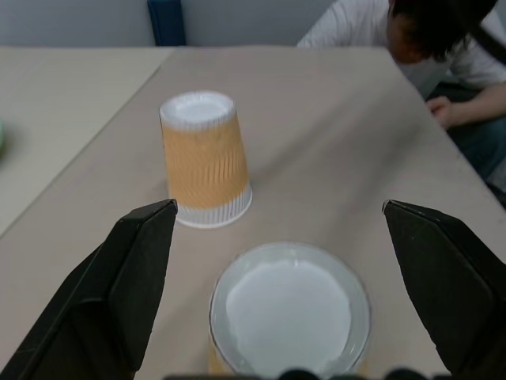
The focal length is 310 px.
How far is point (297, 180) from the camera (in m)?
0.28
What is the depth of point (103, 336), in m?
0.06
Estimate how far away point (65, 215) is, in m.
0.26
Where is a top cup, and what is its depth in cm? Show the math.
Location: (208, 177)
Opposite edges: (193, 92), (216, 227)
Apparent size = √((216 - 193)² + (227 - 92)²) = 137 px
Actual size ≈ 10.3 cm
Distance from the camera = focal length × actual size / apparent size = 310 × 10.3 / 137 = 23.3 cm
